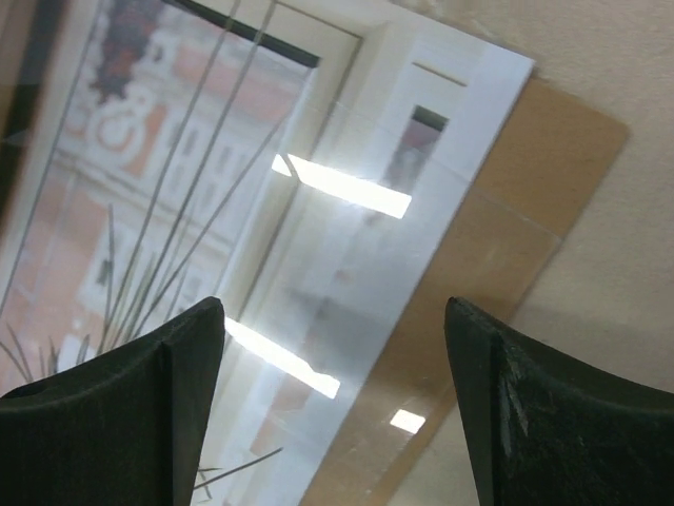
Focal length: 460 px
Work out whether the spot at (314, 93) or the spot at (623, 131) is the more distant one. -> the spot at (314, 93)
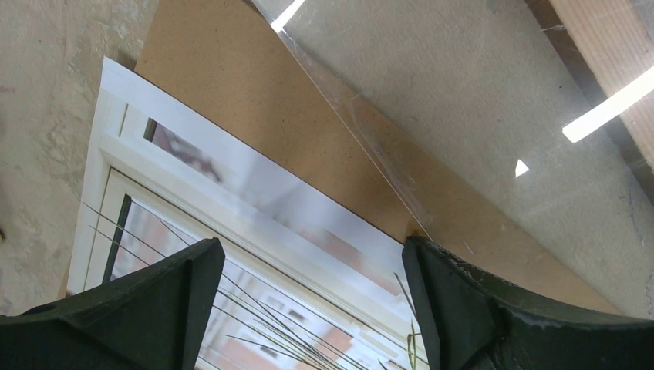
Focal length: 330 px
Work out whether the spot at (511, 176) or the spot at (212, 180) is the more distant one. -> the spot at (212, 180)
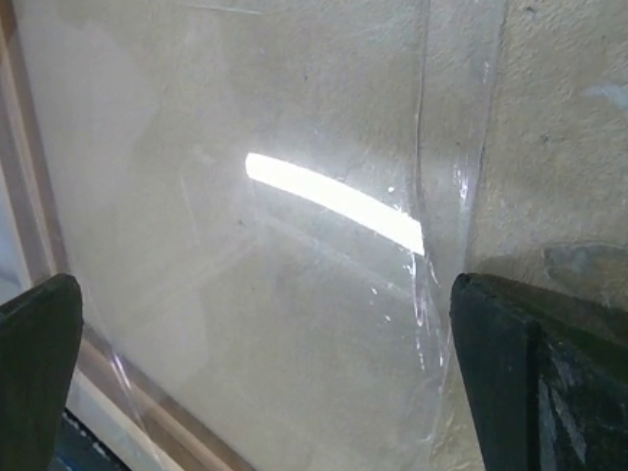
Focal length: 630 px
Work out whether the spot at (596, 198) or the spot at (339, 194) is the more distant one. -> the spot at (339, 194)
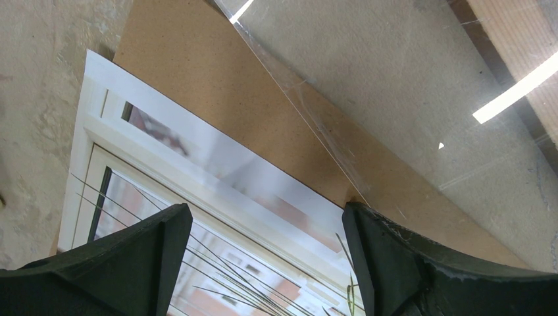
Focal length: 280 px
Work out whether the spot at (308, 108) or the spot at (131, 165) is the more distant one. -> the spot at (131, 165)
